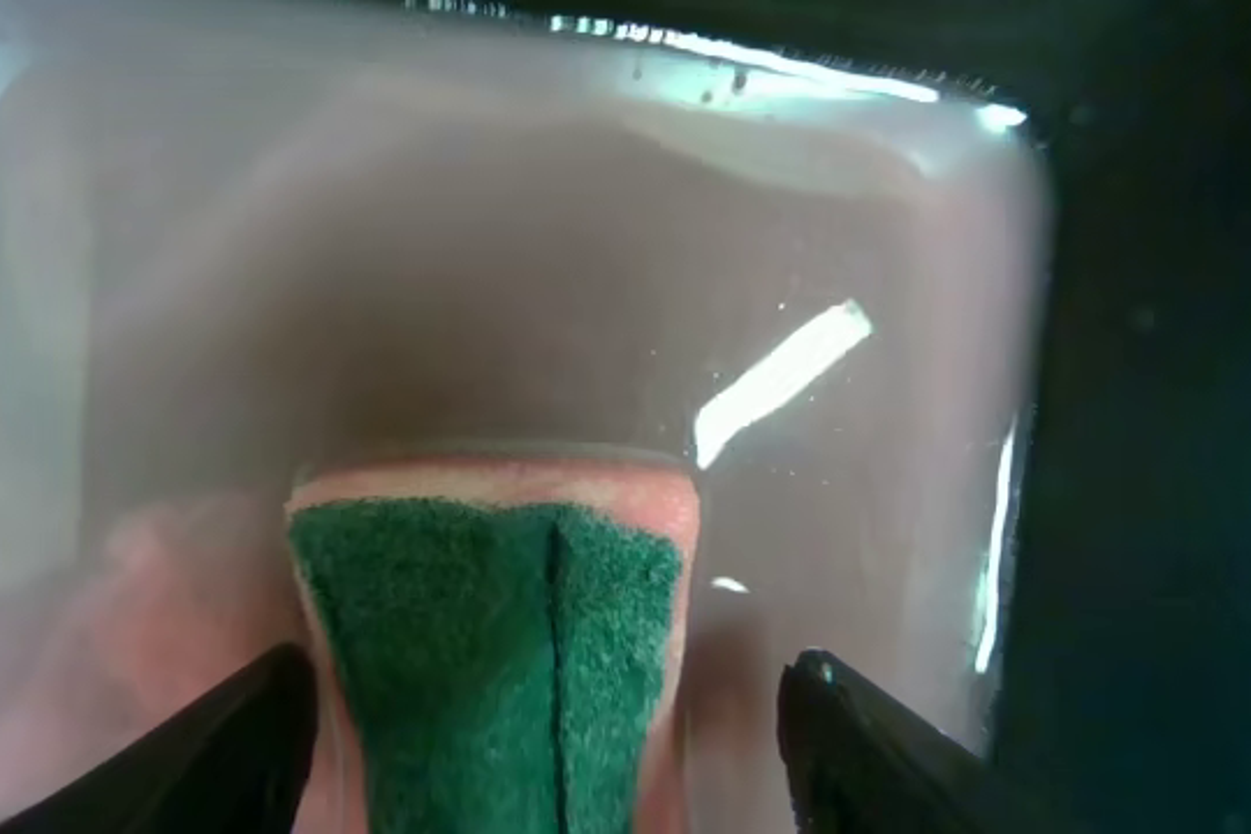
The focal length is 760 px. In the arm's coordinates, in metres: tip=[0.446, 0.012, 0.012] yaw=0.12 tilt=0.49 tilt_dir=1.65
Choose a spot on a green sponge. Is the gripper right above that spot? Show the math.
Green sponge: at (480, 626)
Where the gripper would land: (543, 684)
Offset right in the picture ≈ -0.007 m
Offset up in the picture ≈ 0.012 m
Picture right, in the arm's axes = (cos(yaw), sin(yaw)) = (cos(0.12), sin(0.12)) = (0.993, 0.120)
Picture up, in the arm's axes = (-sin(yaw), cos(yaw)) = (-0.120, 0.993)
Move = offset right · picture right + offset up · picture up = -0.007 · (0.993, 0.120) + 0.012 · (-0.120, 0.993) = (-0.008, 0.011) m
Target = tip + move = (0.446, 0.012) + (-0.008, 0.011) = (0.438, 0.023) m
Length of the move = √((-0.008)² + 0.011²) = 0.014 m
Lined up (within 0.02 m)? 0.014 < 0.02, so yes
